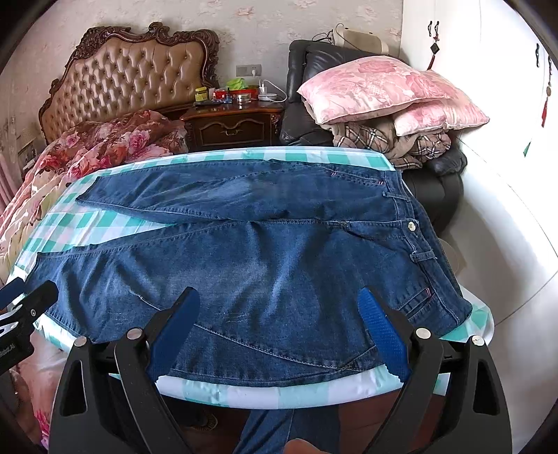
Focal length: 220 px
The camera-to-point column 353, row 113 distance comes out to 25 inches.
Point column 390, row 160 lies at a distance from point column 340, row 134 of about 9 inches.
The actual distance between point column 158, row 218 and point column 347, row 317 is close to 14 inches.
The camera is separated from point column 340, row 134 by 27 inches.
